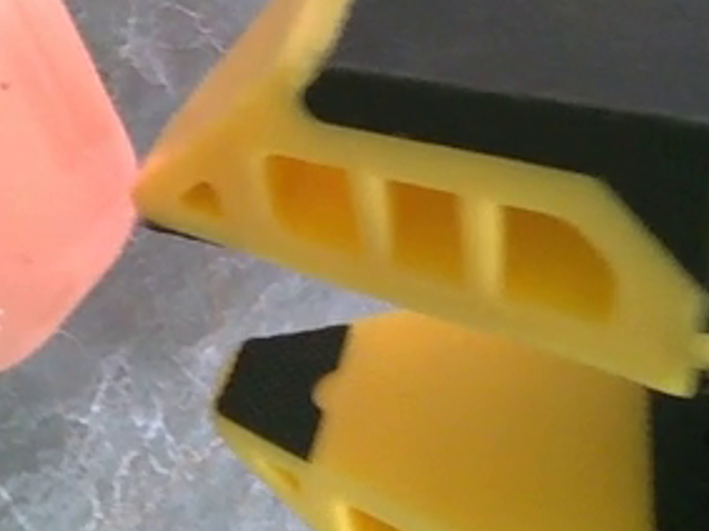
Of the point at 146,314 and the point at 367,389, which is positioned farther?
the point at 146,314

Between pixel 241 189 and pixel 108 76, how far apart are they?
72 mm

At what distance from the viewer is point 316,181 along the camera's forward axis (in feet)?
0.319

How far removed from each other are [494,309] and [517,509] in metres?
0.041

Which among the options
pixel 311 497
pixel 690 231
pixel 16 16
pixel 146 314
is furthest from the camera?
pixel 146 314

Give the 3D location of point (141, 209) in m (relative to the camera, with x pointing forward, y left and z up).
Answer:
(0.106, 0.023, 0.006)

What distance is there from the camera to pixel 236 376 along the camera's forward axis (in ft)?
0.454

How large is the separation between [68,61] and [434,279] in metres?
0.056

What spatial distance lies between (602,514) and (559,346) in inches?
1.59

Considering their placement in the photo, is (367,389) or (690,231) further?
(367,389)

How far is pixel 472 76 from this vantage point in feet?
0.244

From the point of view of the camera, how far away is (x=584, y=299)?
8.3 centimetres

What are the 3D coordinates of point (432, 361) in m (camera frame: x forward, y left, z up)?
(0.137, -0.010, -0.013)

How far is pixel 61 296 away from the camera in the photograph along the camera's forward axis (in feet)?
0.373

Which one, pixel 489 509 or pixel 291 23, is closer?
pixel 291 23

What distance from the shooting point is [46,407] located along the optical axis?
0.446 feet

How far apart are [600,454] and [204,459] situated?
73 mm

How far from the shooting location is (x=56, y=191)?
0.112 m

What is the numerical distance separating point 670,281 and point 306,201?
3.6 centimetres

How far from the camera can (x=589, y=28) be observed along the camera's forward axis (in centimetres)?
7.6

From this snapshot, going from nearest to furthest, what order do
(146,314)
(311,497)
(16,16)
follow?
(16,16)
(311,497)
(146,314)

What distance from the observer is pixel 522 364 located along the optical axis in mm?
135

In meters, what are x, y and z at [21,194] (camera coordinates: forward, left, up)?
(0.107, 0.037, 0.008)
